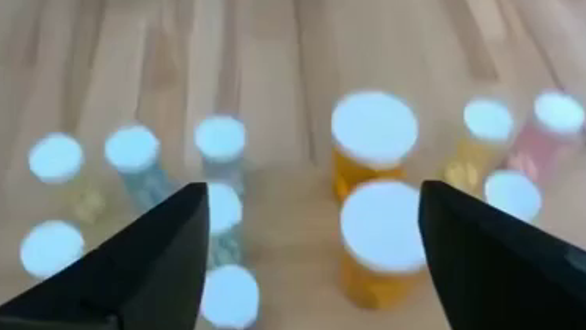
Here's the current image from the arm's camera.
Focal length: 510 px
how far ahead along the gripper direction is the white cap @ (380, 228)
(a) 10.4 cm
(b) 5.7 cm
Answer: a
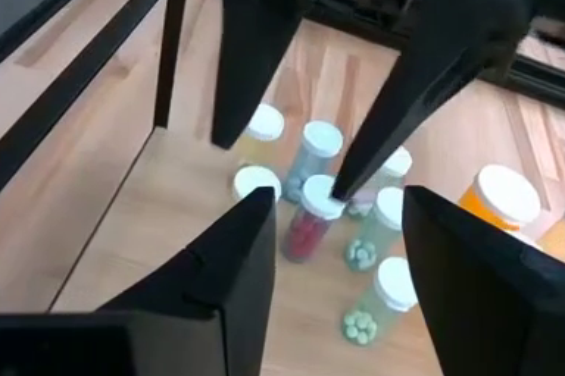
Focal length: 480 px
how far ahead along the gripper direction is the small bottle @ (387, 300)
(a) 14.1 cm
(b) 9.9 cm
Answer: b
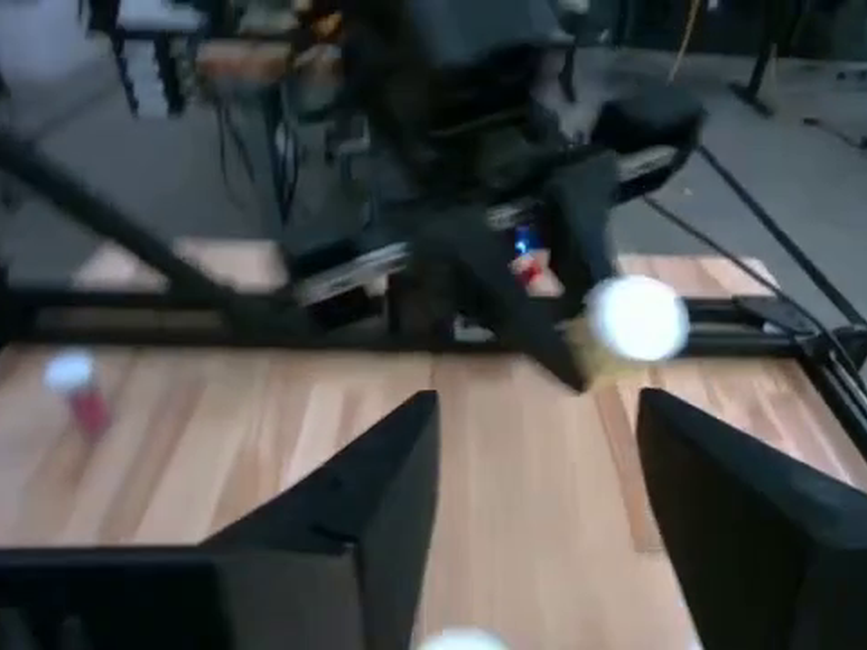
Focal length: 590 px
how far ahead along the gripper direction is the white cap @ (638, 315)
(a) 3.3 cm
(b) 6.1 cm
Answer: b
